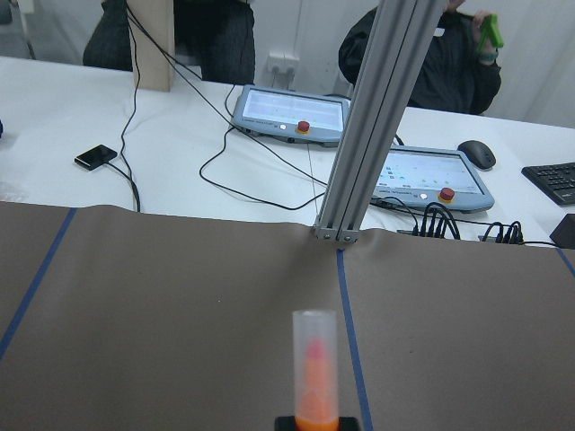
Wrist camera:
Q1. Estimate the camera's range to the surface at (x=570, y=311). I need it in millimetres. No need to be exact.
A1. 615 mm

Q2. Need depth of the surface at (x=323, y=282) from the camera. I need it in millimetres. No need to be exact.
A2. 576 mm

Q3. Is the distance from the camera to the surface at (x=508, y=386) smaller than the distance from the camera to the surface at (x=561, y=169)? True or false?
A3. True

Q4. I want to know how far the surface at (x=379, y=270) is from the camera. I need it in millimetres. No need to be exact.
A4. 608 mm

Q5. So which is further, the surface at (x=96, y=59) or the surface at (x=265, y=207)?
A5. The surface at (x=96, y=59)

Q6. Quick check: how far is the surface at (x=570, y=311) from the surface at (x=561, y=169), in millimetres? No need to be exact.
A6. 589 mm

Q7. Q: distance between the surface at (x=323, y=282) and the surface at (x=379, y=270), in millimetres? No need to be exact.
A7. 91 mm

